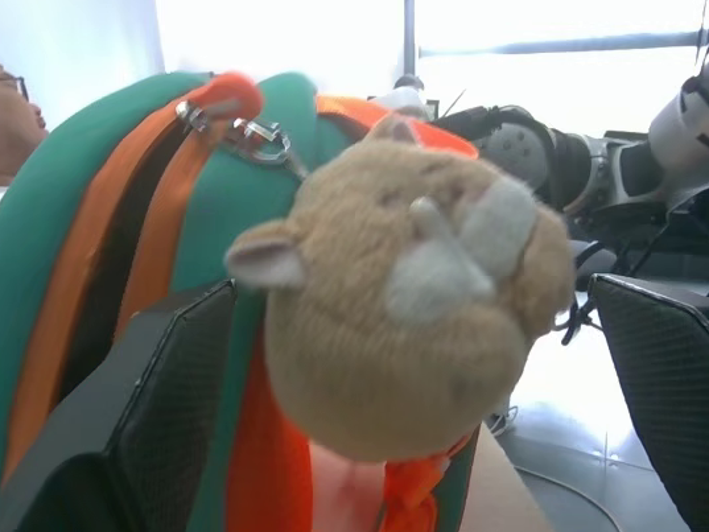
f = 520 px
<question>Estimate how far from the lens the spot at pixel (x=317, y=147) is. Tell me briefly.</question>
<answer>The spot at pixel (x=317, y=147) has a depth from the camera of 5.8 in.</answer>
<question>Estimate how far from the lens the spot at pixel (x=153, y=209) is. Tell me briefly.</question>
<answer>The spot at pixel (x=153, y=209) has a depth from the camera of 4.6 in.</answer>
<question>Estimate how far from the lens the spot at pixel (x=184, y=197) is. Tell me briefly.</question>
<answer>The spot at pixel (x=184, y=197) has a depth from the camera of 4.7 in.</answer>
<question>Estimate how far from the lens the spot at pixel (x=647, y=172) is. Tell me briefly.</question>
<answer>The spot at pixel (x=647, y=172) has a depth from the camera of 13.6 in.</answer>
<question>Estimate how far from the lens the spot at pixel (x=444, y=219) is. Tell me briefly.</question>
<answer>The spot at pixel (x=444, y=219) has a depth from the camera of 4.5 in.</answer>
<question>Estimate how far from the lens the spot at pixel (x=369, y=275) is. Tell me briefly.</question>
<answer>The spot at pixel (x=369, y=275) has a depth from the camera of 4.3 in.</answer>
